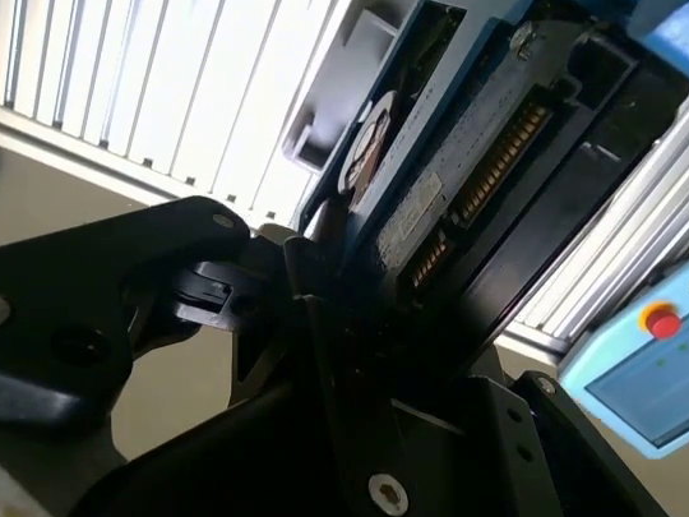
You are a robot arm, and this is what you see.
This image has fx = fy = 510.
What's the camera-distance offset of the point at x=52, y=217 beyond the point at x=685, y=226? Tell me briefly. 923mm, approximately.
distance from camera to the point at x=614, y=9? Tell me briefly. Somewhere near 88mm.
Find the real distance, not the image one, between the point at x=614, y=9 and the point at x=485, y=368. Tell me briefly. About 76mm apart.
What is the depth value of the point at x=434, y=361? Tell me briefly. Maybe 107mm.
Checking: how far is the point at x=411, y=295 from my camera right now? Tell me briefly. Roughly 111mm.
